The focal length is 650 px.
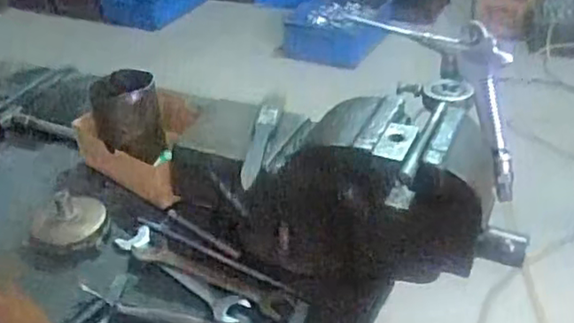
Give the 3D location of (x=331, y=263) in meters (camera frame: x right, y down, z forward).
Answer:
(0.043, 0.097, 0.620)

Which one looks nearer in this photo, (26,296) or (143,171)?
(26,296)

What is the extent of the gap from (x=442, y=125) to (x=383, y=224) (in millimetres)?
104

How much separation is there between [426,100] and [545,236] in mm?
1212

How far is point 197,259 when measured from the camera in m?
0.650

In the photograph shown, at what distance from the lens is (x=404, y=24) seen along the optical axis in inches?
110.34

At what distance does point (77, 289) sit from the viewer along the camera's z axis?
0.606 m

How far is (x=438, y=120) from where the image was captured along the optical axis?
0.576 metres

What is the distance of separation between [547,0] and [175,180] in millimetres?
2429

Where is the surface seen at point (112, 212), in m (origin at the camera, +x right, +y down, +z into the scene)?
(-0.190, 0.056, 0.707)

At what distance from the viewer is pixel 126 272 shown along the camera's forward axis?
63.9 centimetres

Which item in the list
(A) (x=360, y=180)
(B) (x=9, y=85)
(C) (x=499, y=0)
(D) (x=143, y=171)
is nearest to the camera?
(A) (x=360, y=180)

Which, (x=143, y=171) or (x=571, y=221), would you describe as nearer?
(x=143, y=171)

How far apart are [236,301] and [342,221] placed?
122mm

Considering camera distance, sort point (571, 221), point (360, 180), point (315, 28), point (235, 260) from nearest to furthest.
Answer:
point (360, 180)
point (235, 260)
point (571, 221)
point (315, 28)

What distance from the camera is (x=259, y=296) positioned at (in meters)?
0.599

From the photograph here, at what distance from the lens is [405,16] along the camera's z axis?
276.8 cm

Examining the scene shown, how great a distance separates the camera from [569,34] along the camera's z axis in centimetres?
260.6

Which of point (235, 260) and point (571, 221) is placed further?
point (571, 221)

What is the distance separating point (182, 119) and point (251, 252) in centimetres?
27.6

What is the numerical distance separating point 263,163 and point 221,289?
0.126 metres

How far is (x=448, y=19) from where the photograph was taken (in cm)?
280.8

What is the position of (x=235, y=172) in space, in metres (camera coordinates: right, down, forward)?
(-0.048, 0.010, 0.602)
